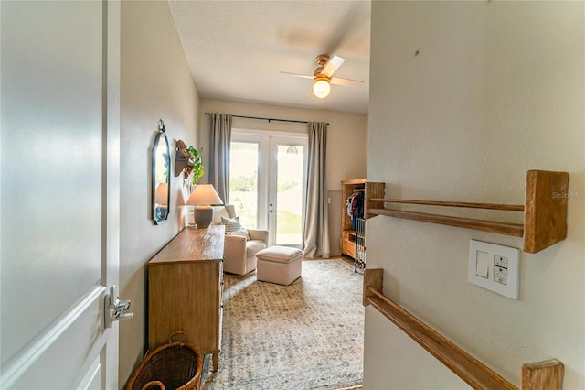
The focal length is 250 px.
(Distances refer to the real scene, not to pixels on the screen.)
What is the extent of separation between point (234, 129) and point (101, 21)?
3832 mm

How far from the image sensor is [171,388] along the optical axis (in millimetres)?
1486

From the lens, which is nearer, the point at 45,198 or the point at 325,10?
the point at 45,198

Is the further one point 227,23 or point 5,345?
point 227,23

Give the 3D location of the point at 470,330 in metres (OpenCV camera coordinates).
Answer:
(0.49, 0.37, 0.68)

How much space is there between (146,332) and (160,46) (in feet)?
6.65

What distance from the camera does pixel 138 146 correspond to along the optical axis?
1467 millimetres

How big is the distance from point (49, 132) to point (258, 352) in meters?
2.01

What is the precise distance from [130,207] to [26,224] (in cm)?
101

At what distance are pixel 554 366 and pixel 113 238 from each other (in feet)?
3.76

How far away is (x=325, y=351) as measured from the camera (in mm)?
1972

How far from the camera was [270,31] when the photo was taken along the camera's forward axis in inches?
95.3

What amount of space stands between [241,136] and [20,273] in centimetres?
430

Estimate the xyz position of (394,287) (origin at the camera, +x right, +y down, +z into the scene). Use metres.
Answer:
(0.42, 0.38, 1.01)

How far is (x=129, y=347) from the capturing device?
1.31 m

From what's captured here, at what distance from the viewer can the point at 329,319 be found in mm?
2453

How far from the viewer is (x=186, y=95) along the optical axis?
123 inches

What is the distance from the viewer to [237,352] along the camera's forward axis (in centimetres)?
194

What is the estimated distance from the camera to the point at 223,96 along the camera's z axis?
423 centimetres

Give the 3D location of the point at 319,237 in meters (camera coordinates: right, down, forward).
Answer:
(0.52, 0.81, 4.72)

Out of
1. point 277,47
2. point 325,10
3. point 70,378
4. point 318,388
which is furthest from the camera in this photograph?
point 277,47

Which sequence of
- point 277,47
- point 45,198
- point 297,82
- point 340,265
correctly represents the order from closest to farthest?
point 45,198 < point 277,47 < point 297,82 < point 340,265

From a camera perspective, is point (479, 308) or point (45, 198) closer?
point (45, 198)
